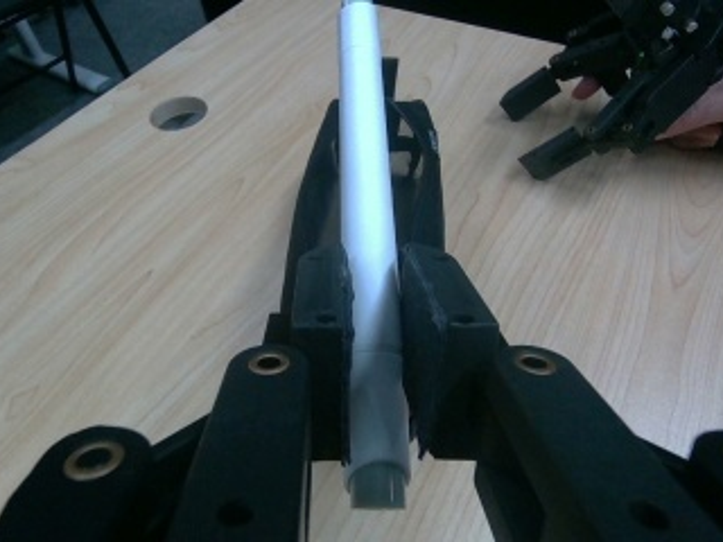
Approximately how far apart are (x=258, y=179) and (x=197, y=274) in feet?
0.304

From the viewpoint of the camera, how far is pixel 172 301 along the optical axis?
0.292 m

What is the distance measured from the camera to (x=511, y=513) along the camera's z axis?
70 mm

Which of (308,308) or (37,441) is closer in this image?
(308,308)

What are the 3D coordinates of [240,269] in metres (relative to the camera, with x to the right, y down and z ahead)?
(-0.077, -0.001, 0.307)

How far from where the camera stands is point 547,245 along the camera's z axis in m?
0.318

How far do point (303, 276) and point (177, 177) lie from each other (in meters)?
0.306

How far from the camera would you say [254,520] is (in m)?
0.048

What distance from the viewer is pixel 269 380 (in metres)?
0.070

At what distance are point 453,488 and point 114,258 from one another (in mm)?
248

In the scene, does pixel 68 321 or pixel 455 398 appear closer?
pixel 455 398

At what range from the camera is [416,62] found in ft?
1.493

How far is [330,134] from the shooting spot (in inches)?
11.27

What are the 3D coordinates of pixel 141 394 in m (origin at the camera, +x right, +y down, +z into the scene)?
(-0.119, 0.066, 0.255)

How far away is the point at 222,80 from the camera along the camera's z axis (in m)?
0.443

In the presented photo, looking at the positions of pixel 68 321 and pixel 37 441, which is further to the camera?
pixel 68 321

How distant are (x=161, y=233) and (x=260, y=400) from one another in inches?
11.54
